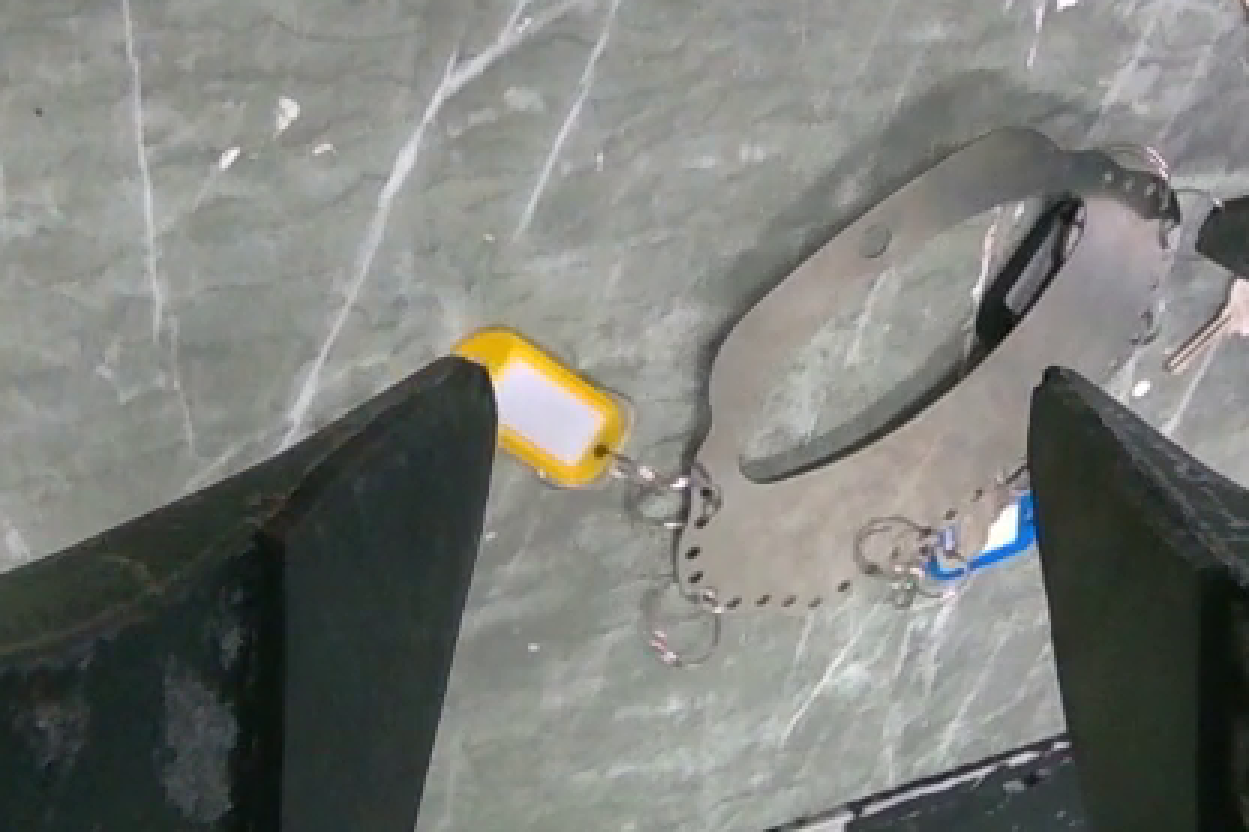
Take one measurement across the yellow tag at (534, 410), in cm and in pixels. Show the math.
Real size ≈ 2.3 cm
Edge pixels: (506, 453), (564, 365)
Size in the image = √((564 - 506)² + (453 - 365)²) = 105 px
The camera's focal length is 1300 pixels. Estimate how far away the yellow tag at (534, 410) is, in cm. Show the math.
Distance = focal length × real size / size in the image = 1300 × 2.3 / 105 = 28.5 cm
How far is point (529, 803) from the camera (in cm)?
33.2
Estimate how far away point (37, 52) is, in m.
0.219
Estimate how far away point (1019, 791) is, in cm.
45.8
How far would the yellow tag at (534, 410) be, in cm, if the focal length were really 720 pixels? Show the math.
Distance = focal length × real size / size in the image = 720 × 2.3 / 105 = 15.8 cm
